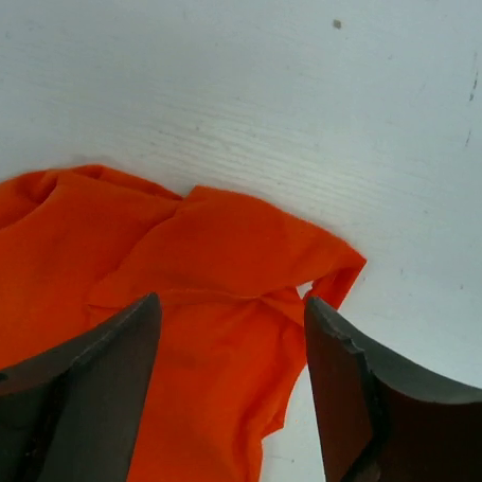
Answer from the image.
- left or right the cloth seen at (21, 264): Left
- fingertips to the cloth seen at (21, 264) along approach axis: 3 inches
